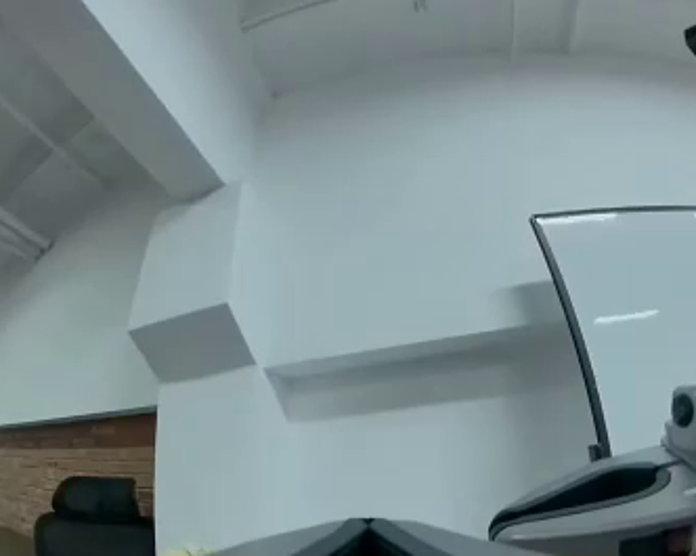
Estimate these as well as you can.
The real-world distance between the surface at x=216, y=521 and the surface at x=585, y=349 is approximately 1051 millimetres.
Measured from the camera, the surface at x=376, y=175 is 1264 millimetres away.
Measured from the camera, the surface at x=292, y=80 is 1840 millimetres away.
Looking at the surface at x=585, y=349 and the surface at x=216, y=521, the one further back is the surface at x=216, y=521.
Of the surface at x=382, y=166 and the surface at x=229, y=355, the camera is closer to the surface at x=229, y=355.
